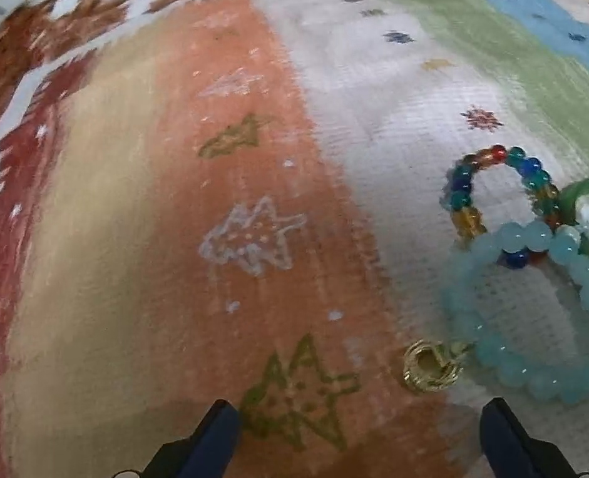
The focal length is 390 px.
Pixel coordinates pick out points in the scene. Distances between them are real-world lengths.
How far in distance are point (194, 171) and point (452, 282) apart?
133 millimetres

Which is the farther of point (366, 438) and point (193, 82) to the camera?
point (193, 82)

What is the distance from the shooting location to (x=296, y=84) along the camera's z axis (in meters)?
0.225

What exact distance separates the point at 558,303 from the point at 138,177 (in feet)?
0.685

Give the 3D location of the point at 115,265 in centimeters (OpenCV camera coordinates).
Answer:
(-8.3, 0.9, 16.4)

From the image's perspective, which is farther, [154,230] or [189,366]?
[154,230]

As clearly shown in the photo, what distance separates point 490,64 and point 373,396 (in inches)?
9.20

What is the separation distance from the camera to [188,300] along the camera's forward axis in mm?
145

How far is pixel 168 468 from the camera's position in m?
0.071

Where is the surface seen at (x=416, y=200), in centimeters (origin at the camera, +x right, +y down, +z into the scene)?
(5.1, -1.7, 15.7)

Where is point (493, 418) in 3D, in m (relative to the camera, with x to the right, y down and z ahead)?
(0.053, 0.047, 0.084)

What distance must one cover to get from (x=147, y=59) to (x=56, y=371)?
0.902 ft

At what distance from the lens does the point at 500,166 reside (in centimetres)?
16.3

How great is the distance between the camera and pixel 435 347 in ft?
0.383

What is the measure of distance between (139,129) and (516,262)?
0.226 metres

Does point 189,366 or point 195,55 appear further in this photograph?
point 195,55

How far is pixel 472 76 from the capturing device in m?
0.215

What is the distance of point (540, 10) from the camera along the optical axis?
303mm

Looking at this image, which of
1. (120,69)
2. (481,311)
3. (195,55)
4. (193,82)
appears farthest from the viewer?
(120,69)

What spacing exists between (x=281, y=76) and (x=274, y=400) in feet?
0.645

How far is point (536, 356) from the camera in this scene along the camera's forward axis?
0.108 m

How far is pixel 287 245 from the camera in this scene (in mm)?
152

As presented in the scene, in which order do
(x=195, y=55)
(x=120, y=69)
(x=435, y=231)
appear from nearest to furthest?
(x=435, y=231) < (x=195, y=55) < (x=120, y=69)
